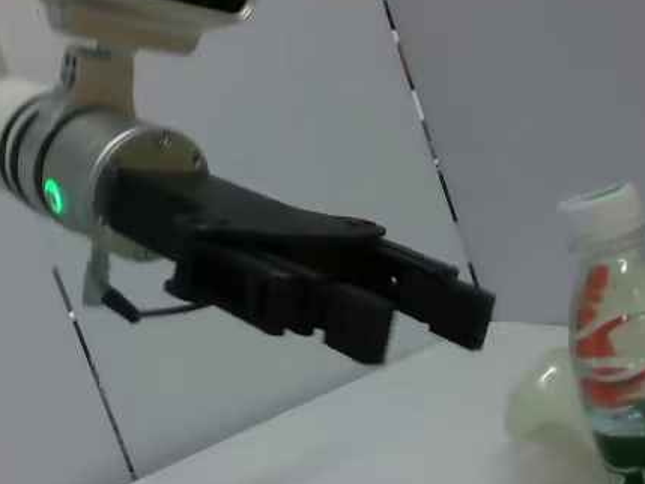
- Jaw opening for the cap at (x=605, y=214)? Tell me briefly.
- To fit around the cap at (x=605, y=214), the fingers should spread 2.8 cm.
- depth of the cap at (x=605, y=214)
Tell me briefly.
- The depth of the cap at (x=605, y=214) is 36.5 cm.
